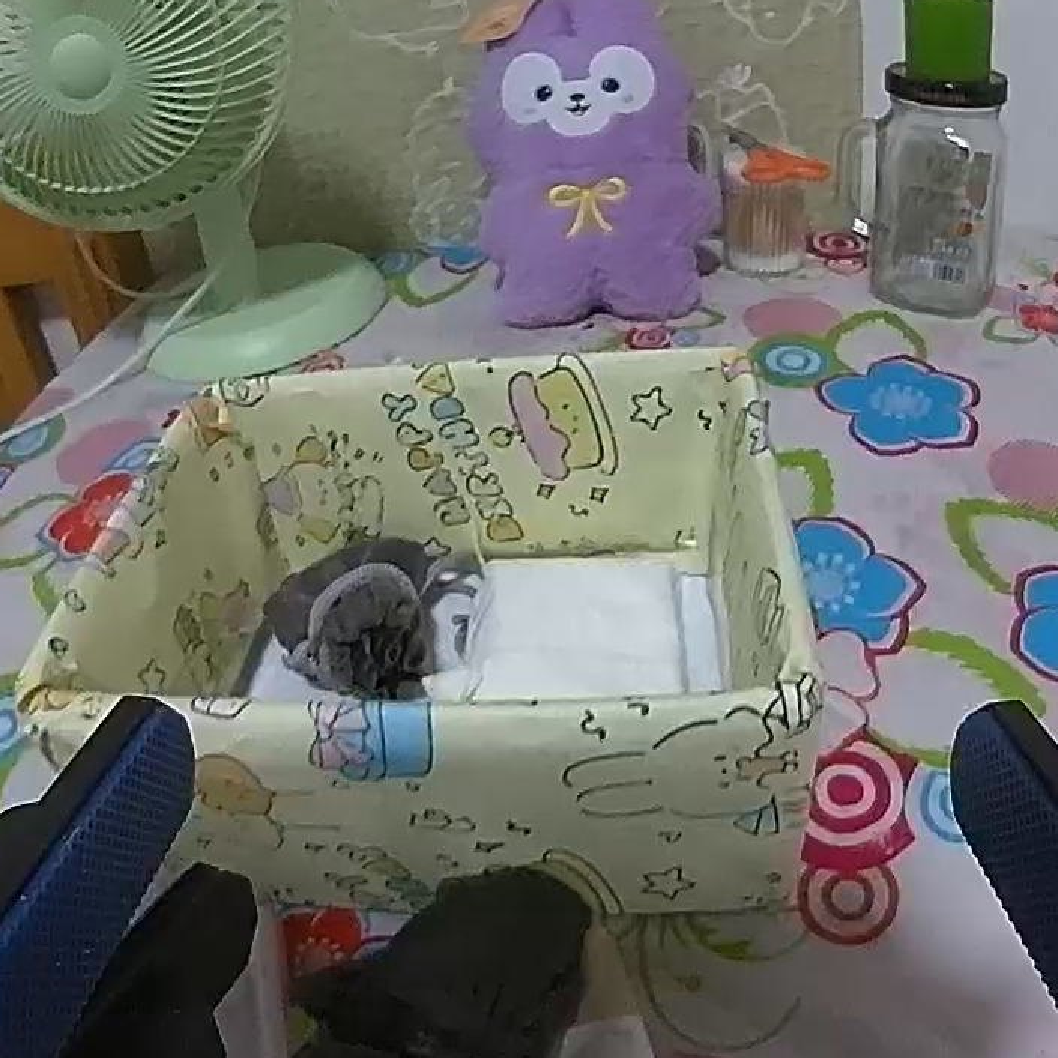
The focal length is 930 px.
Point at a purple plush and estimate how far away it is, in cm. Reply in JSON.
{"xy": [597, 205], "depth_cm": 51.1}
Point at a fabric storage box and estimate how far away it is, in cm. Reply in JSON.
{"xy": [655, 803], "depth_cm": 19.8}
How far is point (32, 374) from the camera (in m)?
0.735
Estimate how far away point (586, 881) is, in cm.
22.2
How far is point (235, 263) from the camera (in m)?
0.560
